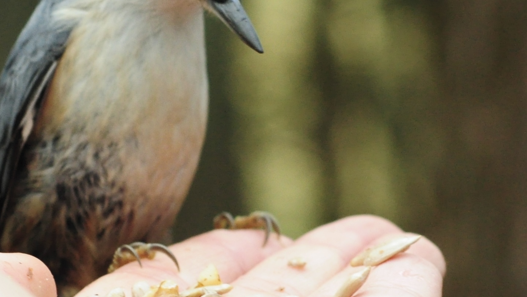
the nuthatch bird located at (111, 79) or the single elongated seed located at (383, 252) farther away: the nuthatch bird
the point at (499, 4) or the point at (328, 258) farther away: the point at (499, 4)
viewer distance to the point at (189, 116): 307 millimeters
the point at (41, 150) z-depth: 307 millimeters
d(the point at (41, 150), the single elongated seed located at (383, 252)): 87 millimeters
the nuthatch bird located at (111, 79) to the point at (328, 258) straight line: 61 millimeters
dist the point at (499, 4) to the point at (189, 116): 88 millimeters
